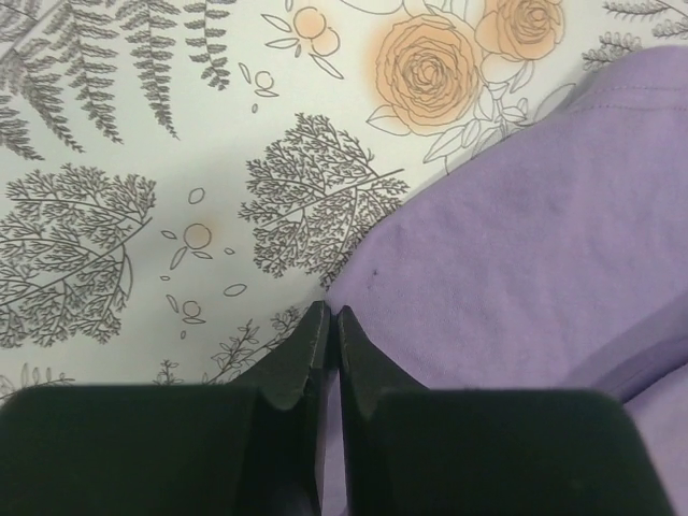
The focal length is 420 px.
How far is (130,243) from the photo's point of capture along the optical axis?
0.469 ft

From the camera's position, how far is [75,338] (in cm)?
14.5

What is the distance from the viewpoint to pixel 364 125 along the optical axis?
5.81 inches

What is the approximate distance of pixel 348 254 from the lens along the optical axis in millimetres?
153

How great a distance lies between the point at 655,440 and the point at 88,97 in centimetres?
24.6

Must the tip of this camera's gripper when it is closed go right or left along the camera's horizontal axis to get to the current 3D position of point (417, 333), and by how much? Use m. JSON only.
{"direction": "right", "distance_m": 0.031}

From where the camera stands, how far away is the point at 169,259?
145 millimetres

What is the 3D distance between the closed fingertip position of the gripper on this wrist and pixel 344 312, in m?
0.02

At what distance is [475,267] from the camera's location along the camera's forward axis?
6.08 inches

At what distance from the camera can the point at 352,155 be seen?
0.487 feet

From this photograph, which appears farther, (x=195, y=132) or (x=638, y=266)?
(x=638, y=266)

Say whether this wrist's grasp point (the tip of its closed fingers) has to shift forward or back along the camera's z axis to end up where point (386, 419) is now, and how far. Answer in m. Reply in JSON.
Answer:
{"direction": "back", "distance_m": 0.117}

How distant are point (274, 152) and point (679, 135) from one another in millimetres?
153

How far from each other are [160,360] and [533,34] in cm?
17.8

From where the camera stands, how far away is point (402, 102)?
14.8 centimetres

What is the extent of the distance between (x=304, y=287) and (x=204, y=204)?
45 millimetres

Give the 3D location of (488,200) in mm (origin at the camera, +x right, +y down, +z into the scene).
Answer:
(55, -22, 152)

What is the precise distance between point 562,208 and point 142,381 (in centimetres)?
16.5

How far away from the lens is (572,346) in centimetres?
16.5

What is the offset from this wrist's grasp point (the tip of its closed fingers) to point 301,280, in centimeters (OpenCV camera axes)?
(-1.1, -1.1, 0.3)

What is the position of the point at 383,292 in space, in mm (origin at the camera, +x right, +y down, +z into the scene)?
(17, 11, 151)

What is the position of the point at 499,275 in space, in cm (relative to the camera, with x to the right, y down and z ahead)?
(6.1, 0.5, 15.6)

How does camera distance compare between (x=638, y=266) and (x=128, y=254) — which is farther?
(x=638, y=266)

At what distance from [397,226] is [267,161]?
5.1 cm
